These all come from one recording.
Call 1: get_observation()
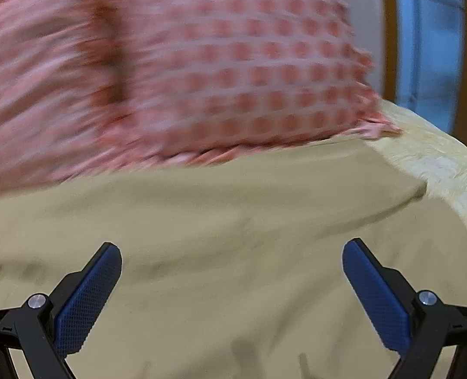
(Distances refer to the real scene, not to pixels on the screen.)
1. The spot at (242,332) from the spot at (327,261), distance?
Somewhere around 10.2 cm.
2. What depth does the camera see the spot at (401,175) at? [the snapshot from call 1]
The spot at (401,175) sits about 30.3 cm away.
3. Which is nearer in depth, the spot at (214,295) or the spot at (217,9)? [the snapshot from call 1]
The spot at (214,295) is closer to the camera.
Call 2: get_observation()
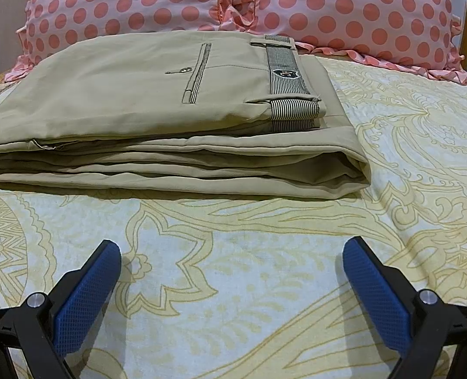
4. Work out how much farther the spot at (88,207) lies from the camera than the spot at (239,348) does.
The gap is 5.2 cm.
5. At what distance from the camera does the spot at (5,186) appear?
Roughly 15.0 cm from the viewpoint.
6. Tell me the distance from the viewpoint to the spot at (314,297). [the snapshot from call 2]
Around 10.1 cm.
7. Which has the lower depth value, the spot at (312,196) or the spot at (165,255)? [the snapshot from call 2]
Going with the spot at (165,255).
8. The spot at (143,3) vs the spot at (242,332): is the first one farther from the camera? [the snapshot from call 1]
yes
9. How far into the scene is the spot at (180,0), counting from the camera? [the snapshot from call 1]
It's roughly 29.7 cm from the lens.
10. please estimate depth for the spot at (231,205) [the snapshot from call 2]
Approximately 14.0 cm.
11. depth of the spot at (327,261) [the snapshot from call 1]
Somewhere near 23.5 cm.
